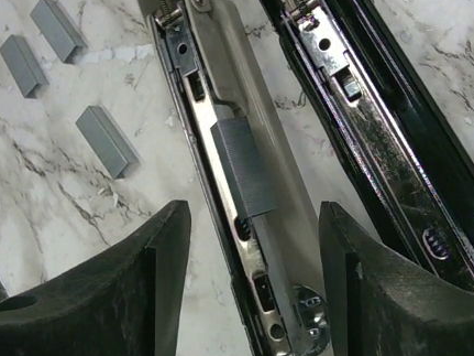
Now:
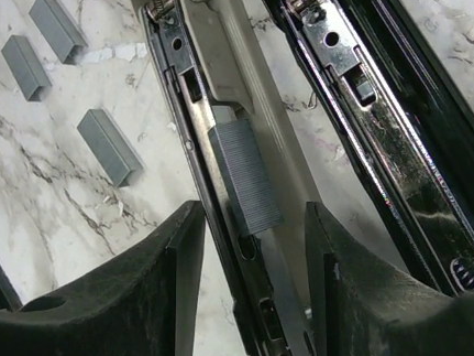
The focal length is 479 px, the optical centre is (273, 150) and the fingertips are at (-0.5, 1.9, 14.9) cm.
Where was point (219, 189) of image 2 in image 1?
[219, 179]
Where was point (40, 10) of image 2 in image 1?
[41, 12]
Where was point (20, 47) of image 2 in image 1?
[19, 47]
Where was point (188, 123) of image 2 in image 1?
[191, 120]
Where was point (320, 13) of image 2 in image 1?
[314, 22]
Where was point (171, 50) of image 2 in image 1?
[176, 54]
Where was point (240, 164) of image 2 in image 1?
[239, 156]
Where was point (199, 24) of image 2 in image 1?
[203, 32]
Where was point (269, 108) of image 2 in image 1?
[262, 108]
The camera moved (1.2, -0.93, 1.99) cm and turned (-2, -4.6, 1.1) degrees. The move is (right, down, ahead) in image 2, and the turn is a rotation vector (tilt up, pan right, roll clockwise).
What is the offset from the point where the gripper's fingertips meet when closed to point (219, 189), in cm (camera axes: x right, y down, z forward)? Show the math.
Same point in image 1: (219, 179)
Lens distortion: small
With the camera's turn undone = (219, 179) rotated by (2, 4.6, -1.1) degrees = (258, 163)
Disparity in x = 258 - 219 = 39 px
Pixels from centre = 258 - 273 = -15 px
Depth = (focal length * move right - pixels from centre * move ahead) / disparity = (479 * 1.2 - (-15) * 1.99) / 39 = (574.8 - (-29.85)) / 39 = 604.65 / 39 = 15.5 cm
Right of the camera = (x - centre x) * depth / focal length = (219 - 273) * 15.5 / 479 = -1.7 cm
Down from the camera = (y - centre y) * depth / focal length = (189 - 150) * 15.5 / 479 = 1.3 cm
Offset = (right, down, depth) - fingertips = (-1.7, 1.3, 15.5) - (-0.5, 1.9, 14.9) = (-1.2, -0.6, 0.6) cm
Between the fingers? maybe
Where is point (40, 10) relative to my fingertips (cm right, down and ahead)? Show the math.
Same point in image 1: (41, 12)
Lens distortion: small
With the camera's turn undone = (41, 12) rotated by (2, 4.6, -1.1) degrees = (82, 3)
Disparity in x = 82 - 40 = 42 px
Pixels from centre = 82 - 273 = -191 px
Depth = (focal length * move right - pixels from centre * move ahead) / disparity = (479 * 1.2 - (-191) * 1.99) / 42 = (574.8 - (-380.09)) / 42 = 954.89 / 42 = 22.7 cm
Right of the camera ≈ -11.2 cm
Down from the camera ≈ -6.7 cm
Offset = (right, down, depth) - fingertips = (-11.2, -6.7, 22.7) - (-0.5, 1.9, 14.9) = (-10.7, -8.6, 7.8) cm
Between the fingers? no
